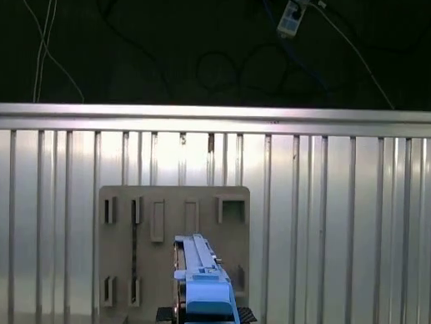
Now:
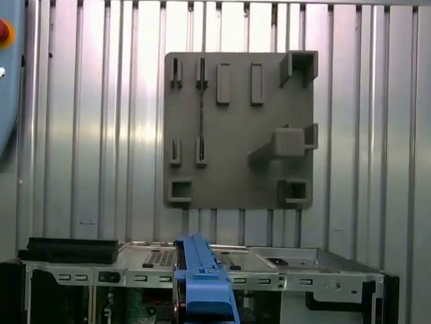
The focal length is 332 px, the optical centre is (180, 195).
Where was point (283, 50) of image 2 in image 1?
[220, 183]
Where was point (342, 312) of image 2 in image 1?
out of view
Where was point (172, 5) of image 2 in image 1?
[106, 135]
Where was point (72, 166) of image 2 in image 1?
[8, 298]
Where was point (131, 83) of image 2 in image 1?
[66, 215]
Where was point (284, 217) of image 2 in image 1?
out of view
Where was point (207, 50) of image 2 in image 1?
[142, 183]
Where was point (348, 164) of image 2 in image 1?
[285, 297]
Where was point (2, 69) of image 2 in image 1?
out of view
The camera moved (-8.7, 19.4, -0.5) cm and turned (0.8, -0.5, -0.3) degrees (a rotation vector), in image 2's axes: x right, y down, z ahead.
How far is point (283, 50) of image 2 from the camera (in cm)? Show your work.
In image 1: (220, 183)
Lens distortion: small
With the camera's turn undone = (220, 183) rotated by (-0.8, 0.5, 0.3) degrees = (223, 188)
Parallax in y = 188 - 50 = 138 px
Pixels from centre = 188 - 195 = -7 px
Depth = (focal length * move down - pixels from centre * move ahead) / parallax = (332 * 19.4 - (-7) * (-0.5)) / 138 = (6440.8 - 3.5) / 138 = 6437.3 / 138 = 46.6 cm
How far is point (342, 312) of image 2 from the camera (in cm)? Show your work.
In image 1: out of view, so can't triangulate
Estimated depth ~ 30.7 cm
